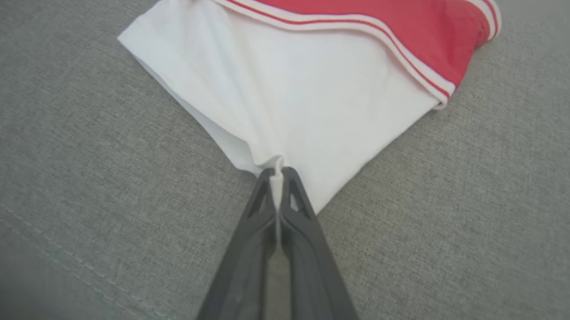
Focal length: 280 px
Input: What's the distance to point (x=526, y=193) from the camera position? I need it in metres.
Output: It's about 0.127 m away.
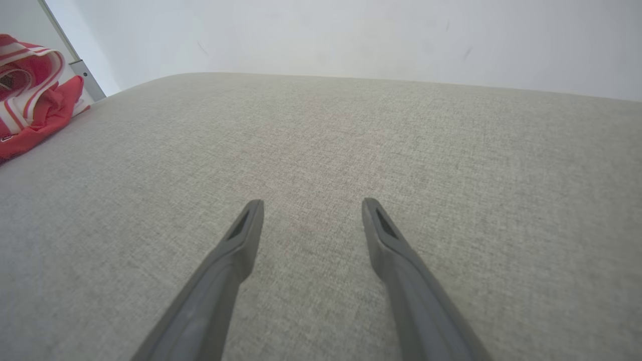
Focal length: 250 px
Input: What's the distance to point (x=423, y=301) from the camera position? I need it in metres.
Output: It's about 0.065 m away.
